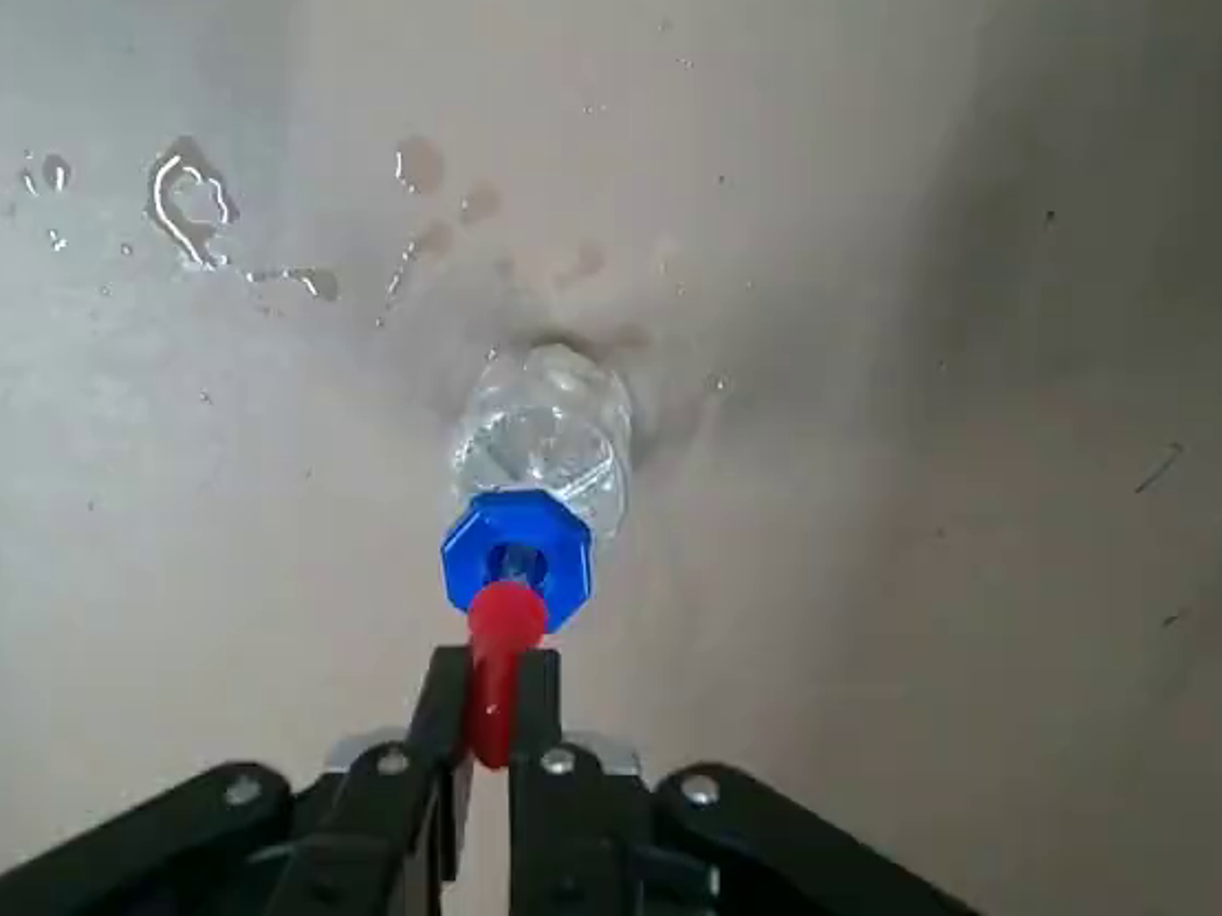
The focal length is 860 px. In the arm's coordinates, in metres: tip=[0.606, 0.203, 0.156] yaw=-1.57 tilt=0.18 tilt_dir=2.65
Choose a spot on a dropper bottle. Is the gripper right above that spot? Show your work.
Dropper bottle: at (533, 465)
Going straight down, the gripper lands at: (523, 589)
Error right in the image ≈ -0.003 m
Error up in the image ≈ 0.011 m
Image right, in the arm's axes = (cos(yaw), sin(yaw)) = (cos(-1.57), sin(-1.57)) = (0.001, -1.000)
Image up, in the arm's axes = (-sin(yaw), cos(yaw)) = (1.000, 0.001)
Move = error right * image right + error up * image up = -0.003 * (0.001, -1.000) + 0.011 * (1.000, 0.001) = (0.011, 0.003) m
Goal = tip + move = (0.606, 0.203) + (0.011, 0.003) = (0.617, 0.206) m
Distance to move = sqrt(0.011^2 + 0.003^2) = 0.011 m
Lined up (within 0.02 m)? 0.011 < 0.02, so yes
